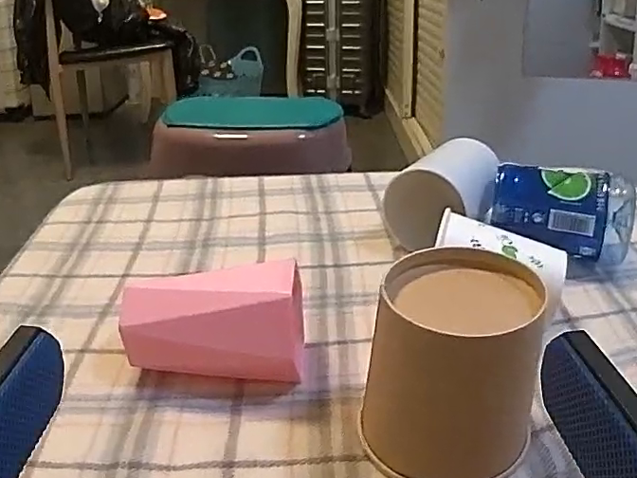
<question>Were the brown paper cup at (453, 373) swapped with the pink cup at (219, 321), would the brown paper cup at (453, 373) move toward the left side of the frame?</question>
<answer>yes</answer>
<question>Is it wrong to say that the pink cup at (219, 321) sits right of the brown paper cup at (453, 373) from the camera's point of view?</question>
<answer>yes</answer>
